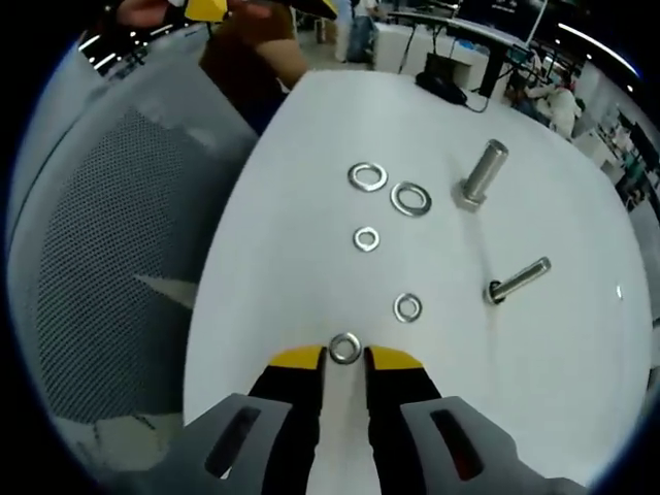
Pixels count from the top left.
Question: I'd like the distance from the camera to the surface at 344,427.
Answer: 0.102 meters

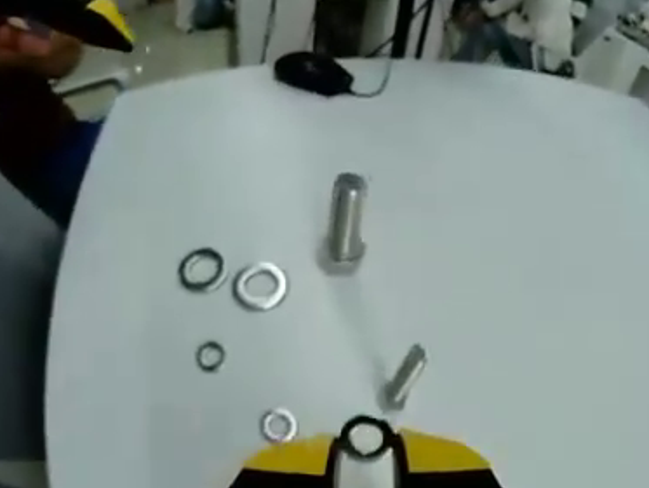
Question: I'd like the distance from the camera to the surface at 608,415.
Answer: 0.176 meters

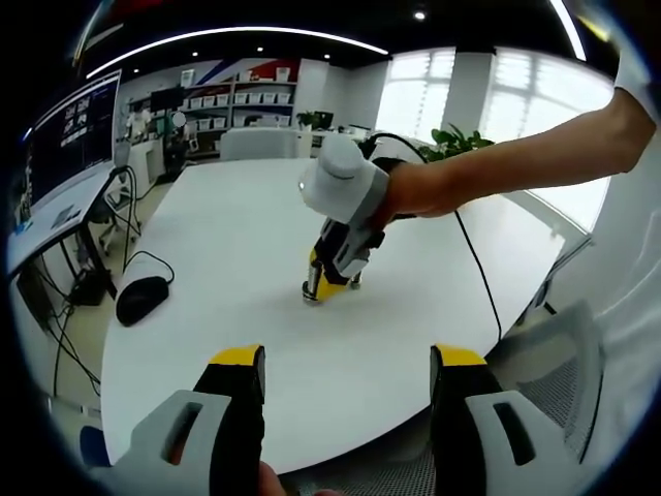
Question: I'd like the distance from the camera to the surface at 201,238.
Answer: 0.411 meters

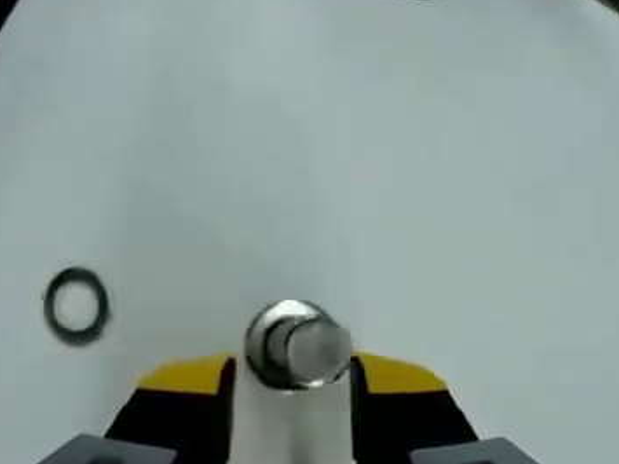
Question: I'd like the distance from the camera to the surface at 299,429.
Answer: 0.142 meters

